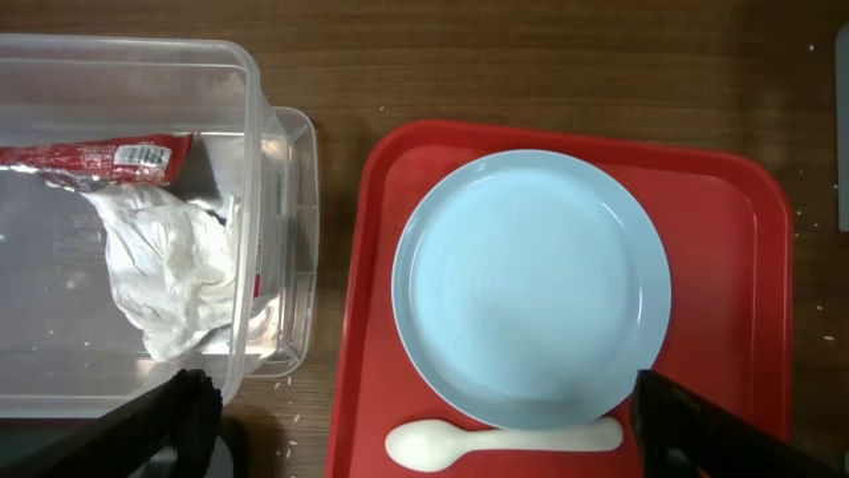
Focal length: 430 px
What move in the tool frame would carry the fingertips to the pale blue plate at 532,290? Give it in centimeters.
right: 7.5 centimeters; down: 9.1 centimeters; forward: 18.4 centimeters

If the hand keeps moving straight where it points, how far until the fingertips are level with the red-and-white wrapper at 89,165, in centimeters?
20.0 centimeters

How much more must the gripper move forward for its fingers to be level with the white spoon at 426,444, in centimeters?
12.4 centimeters

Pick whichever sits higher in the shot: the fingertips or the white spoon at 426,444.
the fingertips

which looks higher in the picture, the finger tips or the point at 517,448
the finger tips

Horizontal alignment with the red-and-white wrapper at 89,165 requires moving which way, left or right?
left

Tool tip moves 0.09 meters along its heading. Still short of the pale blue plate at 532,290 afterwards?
yes

